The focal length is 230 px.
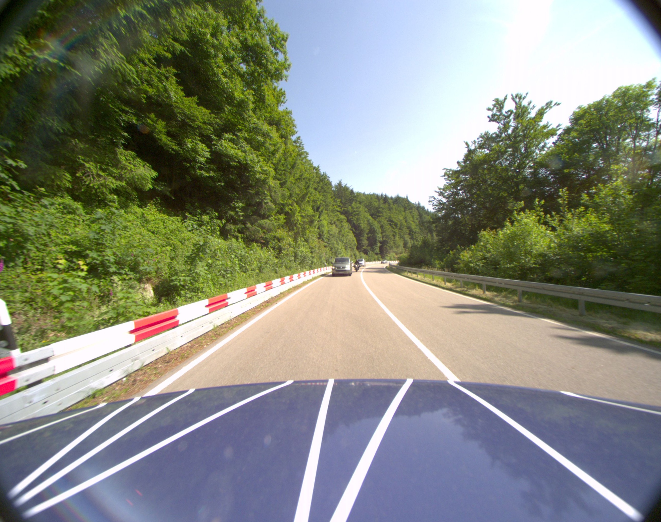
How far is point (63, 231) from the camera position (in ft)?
20.0

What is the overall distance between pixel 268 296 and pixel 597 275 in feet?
38.6

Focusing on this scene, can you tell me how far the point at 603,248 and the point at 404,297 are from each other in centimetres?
702

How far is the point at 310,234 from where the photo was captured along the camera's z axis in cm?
3367

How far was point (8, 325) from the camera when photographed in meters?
4.13

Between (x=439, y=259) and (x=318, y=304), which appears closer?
(x=318, y=304)

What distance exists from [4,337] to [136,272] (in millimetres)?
2579

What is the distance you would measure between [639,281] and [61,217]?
56.1 feet

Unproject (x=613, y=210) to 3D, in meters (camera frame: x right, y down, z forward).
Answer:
(9.40, -1.75, 7.73)

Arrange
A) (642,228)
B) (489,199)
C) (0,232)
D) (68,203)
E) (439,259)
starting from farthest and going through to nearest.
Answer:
1. (439,259)
2. (489,199)
3. (642,228)
4. (68,203)
5. (0,232)

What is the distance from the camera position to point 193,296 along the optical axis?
293 inches

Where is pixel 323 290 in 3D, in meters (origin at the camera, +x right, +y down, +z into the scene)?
(-0.44, 1.51, 12.80)

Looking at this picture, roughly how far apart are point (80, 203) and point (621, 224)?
58.3ft

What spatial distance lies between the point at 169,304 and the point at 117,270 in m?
1.54

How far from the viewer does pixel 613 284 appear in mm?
7511

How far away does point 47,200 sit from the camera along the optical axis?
6.28 m

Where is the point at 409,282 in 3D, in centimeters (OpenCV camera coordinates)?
(556, 138, 1660)

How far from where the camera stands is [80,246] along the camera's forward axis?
6.02 meters

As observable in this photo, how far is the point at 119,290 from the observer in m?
5.70

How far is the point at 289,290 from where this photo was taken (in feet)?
41.8

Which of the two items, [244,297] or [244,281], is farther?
[244,281]

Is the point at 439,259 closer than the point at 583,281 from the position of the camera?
No

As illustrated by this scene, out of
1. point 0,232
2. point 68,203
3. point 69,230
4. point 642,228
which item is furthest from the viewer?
point 642,228
